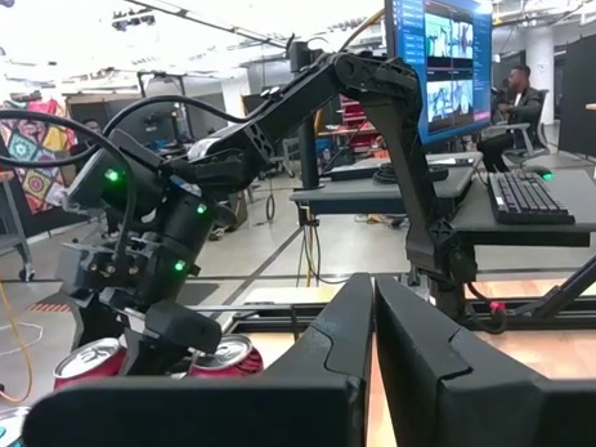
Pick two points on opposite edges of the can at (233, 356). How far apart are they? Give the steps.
True size ≈ 5.9 cm
Edges: (195, 356), (260, 356)
Size in pixels = 260 − 195 = 65 px
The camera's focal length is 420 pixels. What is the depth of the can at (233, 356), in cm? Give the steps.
Depth = focal length × true size / size in pixels = 420 × 5.9 / 65 = 38.1 cm
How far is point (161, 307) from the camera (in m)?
0.351
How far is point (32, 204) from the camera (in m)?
4.620
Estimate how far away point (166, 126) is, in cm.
402.8
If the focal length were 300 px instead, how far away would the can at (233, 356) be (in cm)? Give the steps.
Depth = focal length × true size / size in pixels = 300 × 5.9 / 65 = 27.2 cm
